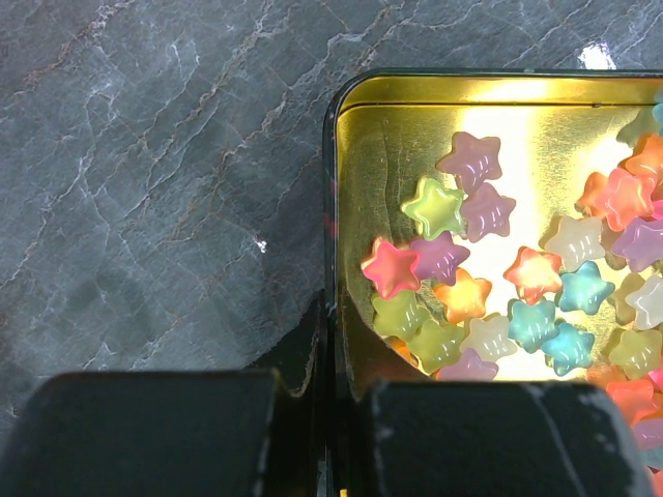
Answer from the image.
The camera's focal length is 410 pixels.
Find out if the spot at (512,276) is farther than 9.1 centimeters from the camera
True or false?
true

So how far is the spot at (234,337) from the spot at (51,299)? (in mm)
around 71 millimeters

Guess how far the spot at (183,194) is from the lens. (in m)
around 0.149 meters

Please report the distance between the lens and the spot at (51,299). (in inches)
around 6.1 inches

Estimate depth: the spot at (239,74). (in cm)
around 14.2 centimeters

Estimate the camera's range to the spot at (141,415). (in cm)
around 3.2 centimeters

